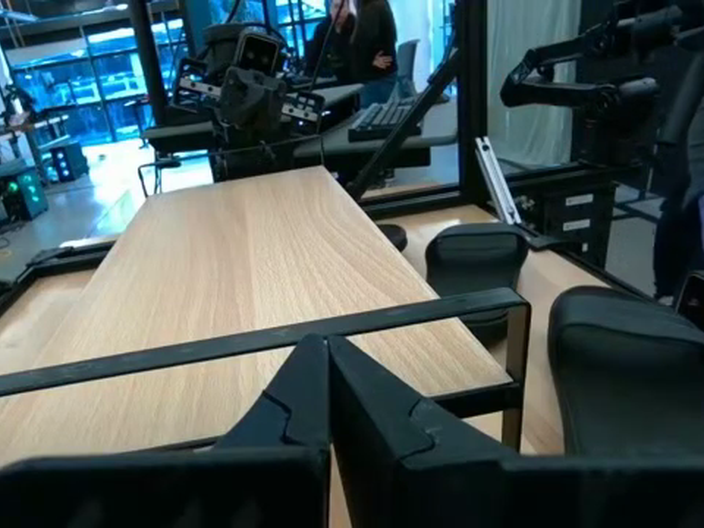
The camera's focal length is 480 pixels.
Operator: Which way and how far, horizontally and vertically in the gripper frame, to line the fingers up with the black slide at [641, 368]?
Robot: Move 0.226m right and 0.112m down.
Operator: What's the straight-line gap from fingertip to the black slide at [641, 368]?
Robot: Distance from the fingertips to the black slide at [641, 368]: 0.307m.
